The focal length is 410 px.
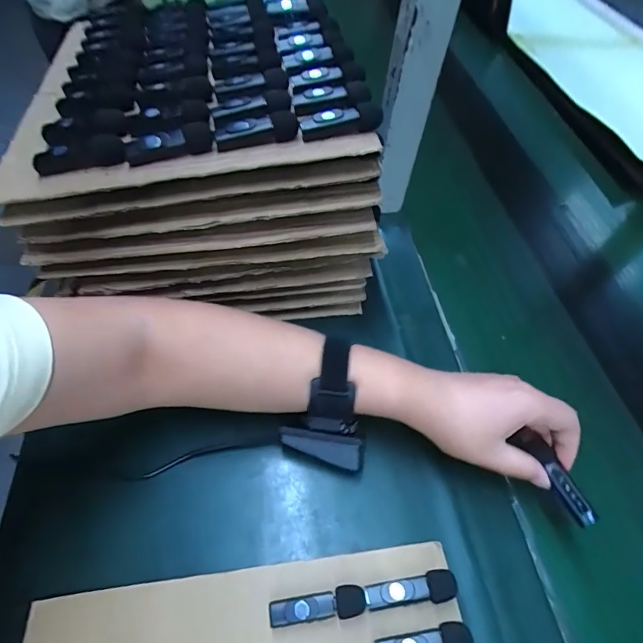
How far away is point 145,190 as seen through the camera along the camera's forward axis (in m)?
0.305

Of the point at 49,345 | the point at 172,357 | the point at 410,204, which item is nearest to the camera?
the point at 49,345

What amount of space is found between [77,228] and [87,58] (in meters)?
0.223

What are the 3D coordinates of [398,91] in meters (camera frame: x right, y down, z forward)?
(0.074, -0.223, 0.395)

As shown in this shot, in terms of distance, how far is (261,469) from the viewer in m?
0.350

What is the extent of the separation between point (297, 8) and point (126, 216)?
30.5 centimetres

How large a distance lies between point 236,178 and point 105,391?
180mm

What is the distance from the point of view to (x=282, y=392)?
1.004 ft

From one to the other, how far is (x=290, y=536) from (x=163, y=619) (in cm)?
10.5

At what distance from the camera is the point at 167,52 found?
0.395 meters

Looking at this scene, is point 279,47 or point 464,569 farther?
point 279,47

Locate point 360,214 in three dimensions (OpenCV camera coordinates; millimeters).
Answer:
(33, -91, 347)

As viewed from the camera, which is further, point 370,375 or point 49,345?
point 370,375

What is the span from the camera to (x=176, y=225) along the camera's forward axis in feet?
1.088

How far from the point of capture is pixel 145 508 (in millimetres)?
331

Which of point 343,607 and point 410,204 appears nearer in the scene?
point 343,607

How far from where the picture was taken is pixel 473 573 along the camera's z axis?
311 millimetres

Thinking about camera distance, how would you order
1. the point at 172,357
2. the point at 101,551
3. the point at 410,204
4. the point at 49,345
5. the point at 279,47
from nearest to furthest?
1. the point at 49,345
2. the point at 172,357
3. the point at 101,551
4. the point at 279,47
5. the point at 410,204

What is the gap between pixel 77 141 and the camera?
0.308 metres

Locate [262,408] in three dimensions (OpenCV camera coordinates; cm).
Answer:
(-4.8, 7.0, 32.8)

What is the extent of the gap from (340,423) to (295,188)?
191 millimetres

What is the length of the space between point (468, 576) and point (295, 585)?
0.132 metres

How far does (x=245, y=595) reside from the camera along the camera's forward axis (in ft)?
0.998
